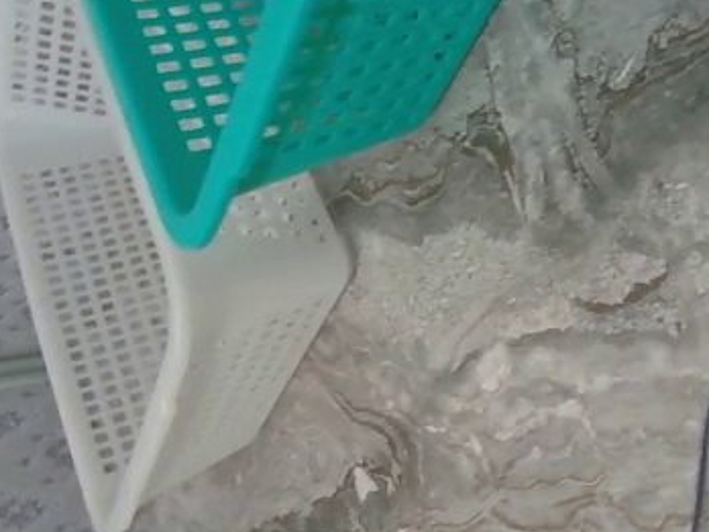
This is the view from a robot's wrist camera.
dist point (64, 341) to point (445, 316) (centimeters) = 31.1
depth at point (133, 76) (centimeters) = 32.9
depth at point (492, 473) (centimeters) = 31.7
